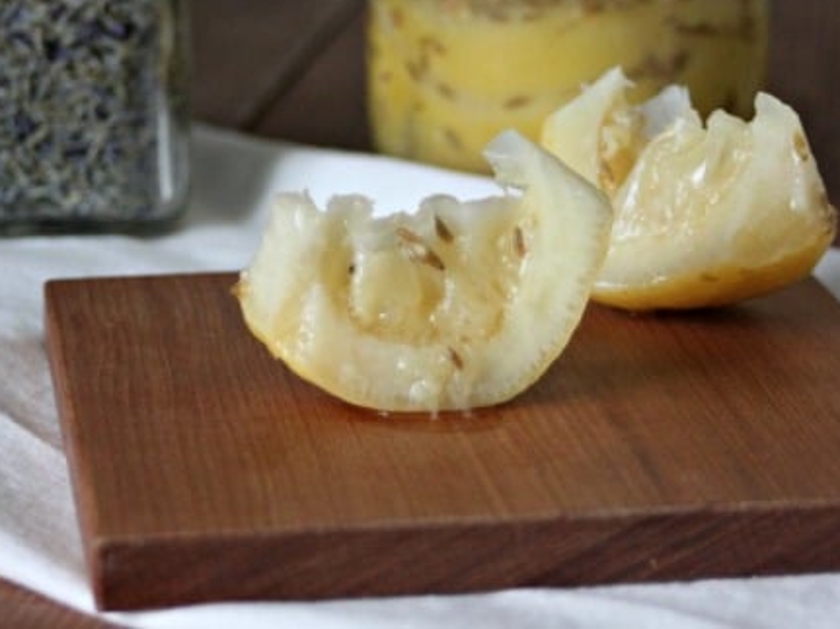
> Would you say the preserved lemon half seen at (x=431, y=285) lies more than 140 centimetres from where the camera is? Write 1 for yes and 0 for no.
0
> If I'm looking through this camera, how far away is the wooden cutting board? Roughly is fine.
about 58 centimetres
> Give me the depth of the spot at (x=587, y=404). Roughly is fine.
about 61 centimetres
